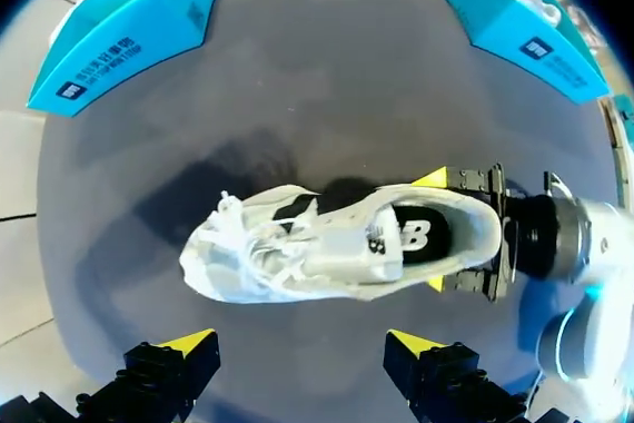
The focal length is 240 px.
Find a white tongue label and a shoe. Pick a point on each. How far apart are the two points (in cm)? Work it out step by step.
White tongue label: pixel (350, 255), depth: about 15.4 cm
Shoe: pixel (288, 244), depth: about 16.7 cm
Difference in the image plane: about 4.3 cm
Depth difference = 16.7 - 15.4 = 1.3 cm
Distance = sqrt(difference in the image plane^2 + depth difference^2) = sqrt(4.3^2 + 1.3^2) = 4.5 cm
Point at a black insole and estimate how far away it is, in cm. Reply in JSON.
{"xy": [436, 249], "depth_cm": 19.9}
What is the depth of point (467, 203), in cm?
14.2
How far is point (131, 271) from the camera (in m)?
0.286
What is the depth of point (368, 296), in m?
0.146
